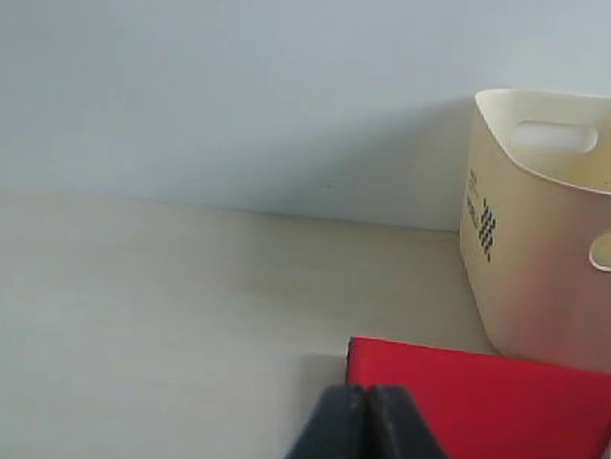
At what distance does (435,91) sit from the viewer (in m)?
0.639

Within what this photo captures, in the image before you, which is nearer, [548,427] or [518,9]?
[548,427]

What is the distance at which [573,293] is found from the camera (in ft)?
1.478

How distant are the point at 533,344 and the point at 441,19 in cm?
28.9

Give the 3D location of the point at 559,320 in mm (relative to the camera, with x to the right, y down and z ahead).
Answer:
(166, 59, 463)

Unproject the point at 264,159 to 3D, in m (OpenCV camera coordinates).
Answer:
(-0.038, -0.065, 0.678)

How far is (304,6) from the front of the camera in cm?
61.7

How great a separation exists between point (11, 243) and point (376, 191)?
0.315 m

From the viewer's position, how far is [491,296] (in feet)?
1.703

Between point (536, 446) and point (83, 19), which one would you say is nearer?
point (536, 446)

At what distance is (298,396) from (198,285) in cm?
15.4

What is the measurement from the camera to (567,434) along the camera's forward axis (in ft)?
1.361

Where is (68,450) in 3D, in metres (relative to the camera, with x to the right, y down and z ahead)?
(-0.126, 0.119, 0.404)

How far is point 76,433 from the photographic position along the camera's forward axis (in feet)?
1.365

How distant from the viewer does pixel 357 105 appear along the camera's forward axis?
651 millimetres

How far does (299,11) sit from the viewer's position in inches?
24.33

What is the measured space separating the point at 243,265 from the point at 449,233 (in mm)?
213

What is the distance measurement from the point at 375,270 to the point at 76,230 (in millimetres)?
257

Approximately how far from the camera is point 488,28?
0.612m

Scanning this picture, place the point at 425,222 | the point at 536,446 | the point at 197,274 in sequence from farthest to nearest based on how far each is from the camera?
the point at 425,222, the point at 197,274, the point at 536,446

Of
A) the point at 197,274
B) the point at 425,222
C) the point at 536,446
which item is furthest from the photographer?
the point at 425,222

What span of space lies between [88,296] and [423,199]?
0.313 m

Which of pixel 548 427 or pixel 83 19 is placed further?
pixel 83 19
